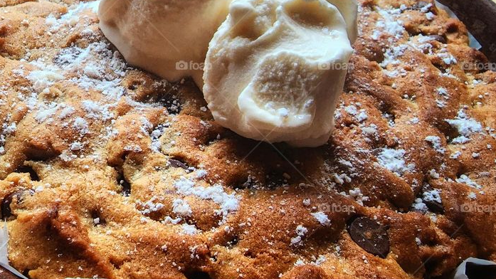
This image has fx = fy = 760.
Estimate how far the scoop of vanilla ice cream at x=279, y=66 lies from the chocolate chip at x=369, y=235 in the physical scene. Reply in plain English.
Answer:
It's about 5.1 cm.
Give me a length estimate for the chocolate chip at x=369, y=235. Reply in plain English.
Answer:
close to 1.3 cm
